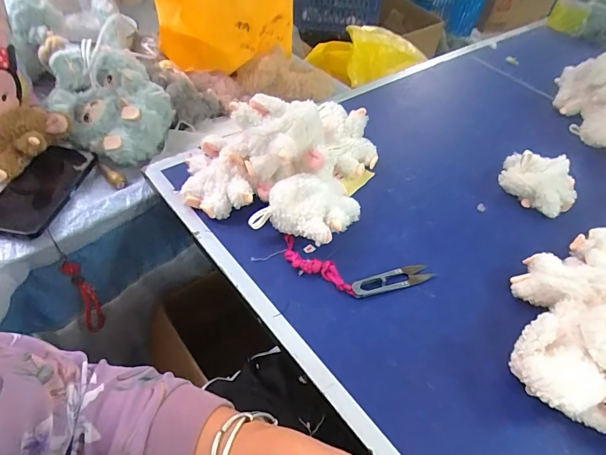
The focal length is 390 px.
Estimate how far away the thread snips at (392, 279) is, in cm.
45.2
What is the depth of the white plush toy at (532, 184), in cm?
55.9
